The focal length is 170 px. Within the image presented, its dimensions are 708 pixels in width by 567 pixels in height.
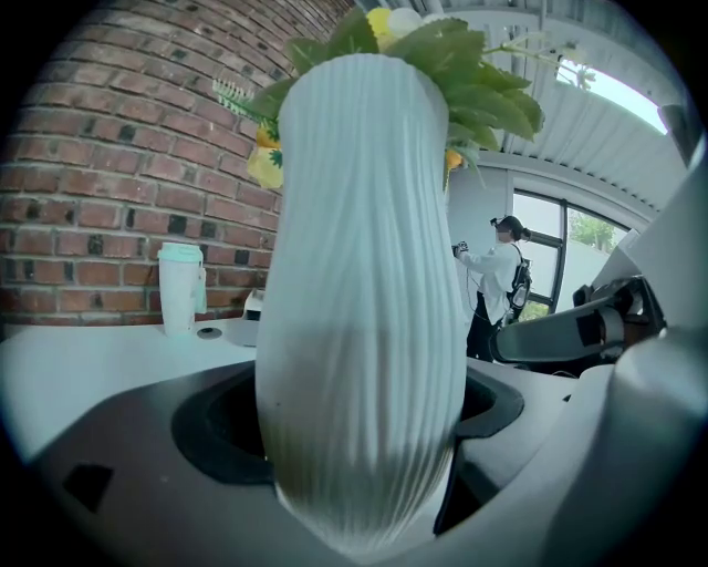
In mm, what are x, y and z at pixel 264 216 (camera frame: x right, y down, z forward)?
(-279, -205, 462)

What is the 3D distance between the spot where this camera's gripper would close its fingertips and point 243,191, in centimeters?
52.4

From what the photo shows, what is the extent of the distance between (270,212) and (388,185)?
52.8 cm

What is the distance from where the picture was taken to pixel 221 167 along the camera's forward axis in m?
0.31

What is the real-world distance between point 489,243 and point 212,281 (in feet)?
8.23

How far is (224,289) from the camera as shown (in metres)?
0.41

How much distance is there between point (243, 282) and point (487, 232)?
2459 millimetres

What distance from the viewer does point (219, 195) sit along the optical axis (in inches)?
13.20

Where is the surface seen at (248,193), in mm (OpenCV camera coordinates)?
(-304, -255, 397)

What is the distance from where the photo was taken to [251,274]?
47.4cm

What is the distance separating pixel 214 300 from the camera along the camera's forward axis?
389 millimetres

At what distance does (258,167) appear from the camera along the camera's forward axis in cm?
12.8

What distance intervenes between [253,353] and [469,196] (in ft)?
8.55

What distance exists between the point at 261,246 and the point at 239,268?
9.7cm

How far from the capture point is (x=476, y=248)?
1.78 m

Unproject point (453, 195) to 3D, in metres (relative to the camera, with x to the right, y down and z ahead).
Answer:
(1.288, -1.146, 1.866)

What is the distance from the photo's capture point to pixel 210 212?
12.99 inches

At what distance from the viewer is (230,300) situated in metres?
0.43

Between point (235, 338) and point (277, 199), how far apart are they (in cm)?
42.4
